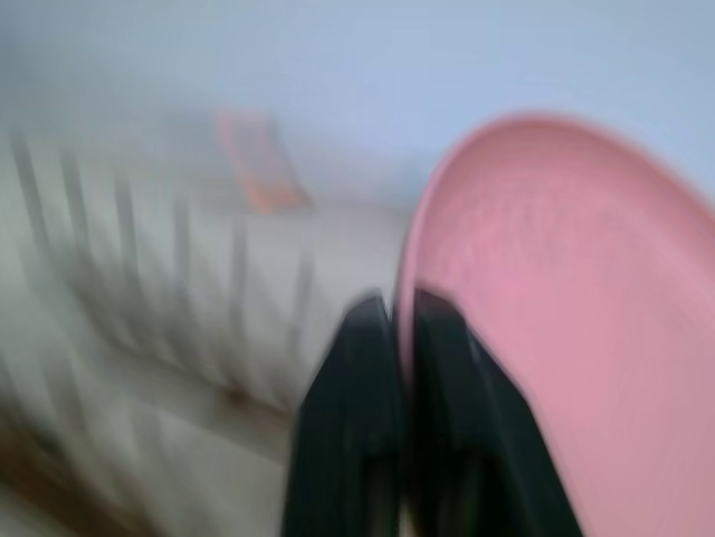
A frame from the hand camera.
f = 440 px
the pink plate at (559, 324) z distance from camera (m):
0.149
